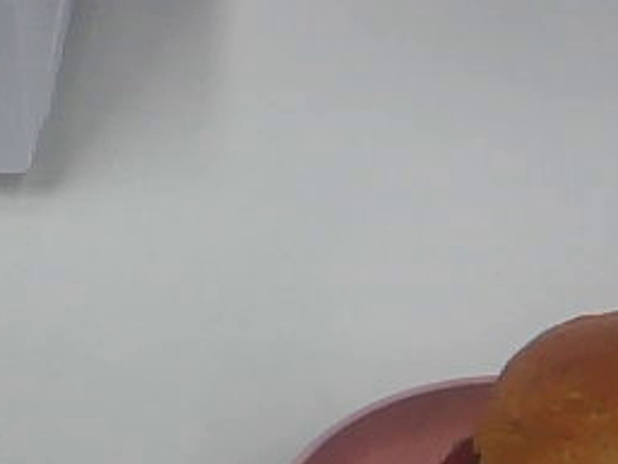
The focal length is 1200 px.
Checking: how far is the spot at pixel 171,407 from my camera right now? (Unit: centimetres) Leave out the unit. 43.5
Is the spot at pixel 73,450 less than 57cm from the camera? Yes.
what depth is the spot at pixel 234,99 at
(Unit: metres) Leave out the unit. 0.577
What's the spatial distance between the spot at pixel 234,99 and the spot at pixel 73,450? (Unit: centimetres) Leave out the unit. 21.8
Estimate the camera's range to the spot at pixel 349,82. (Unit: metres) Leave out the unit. 0.592
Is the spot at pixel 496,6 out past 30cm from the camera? Yes.
